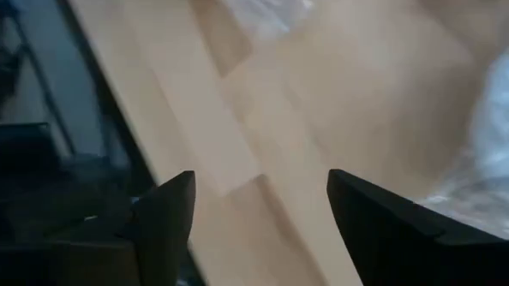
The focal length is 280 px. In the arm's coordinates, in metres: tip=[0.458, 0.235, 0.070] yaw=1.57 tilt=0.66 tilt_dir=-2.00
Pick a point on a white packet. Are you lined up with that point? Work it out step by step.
White packet: at (491, 149)
Going straight down, the gripper lands at: (324, 154)
Offset right in the picture ≈ 0.072 m
Offset up in the picture ≈ 0.012 m
Picture right, in the arm's axes = (cos(yaw), sin(yaw)) = (cos(1.57), sin(1.57)) = (0.001, 1.000)
Picture up, in the arm's axes = (-sin(yaw), cos(yaw)) = (-1.000, 0.001)
Move = offset right × picture right + offset up × picture up = 0.072 × (0.001, 1.000) + 0.012 × (-1.000, 0.001) = (-0.012, 0.072) m
New position = tip + move = (0.458, 0.235) + (-0.012, 0.072) = (0.446, 0.307) m
Distance to move = √((-0.012)² + 0.072²) = 0.073 m
Lined up (within 0.02 m)? 0.073 ≥ 0.02, so no
